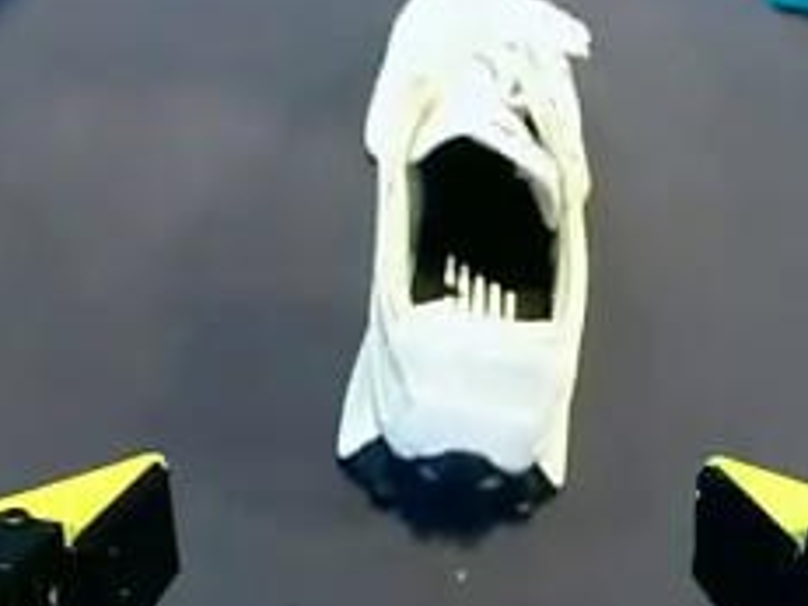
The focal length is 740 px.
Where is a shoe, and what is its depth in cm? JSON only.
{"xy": [463, 376], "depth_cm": 20.4}
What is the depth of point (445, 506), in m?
0.280
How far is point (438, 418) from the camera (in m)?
0.214
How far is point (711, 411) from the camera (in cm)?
31.0
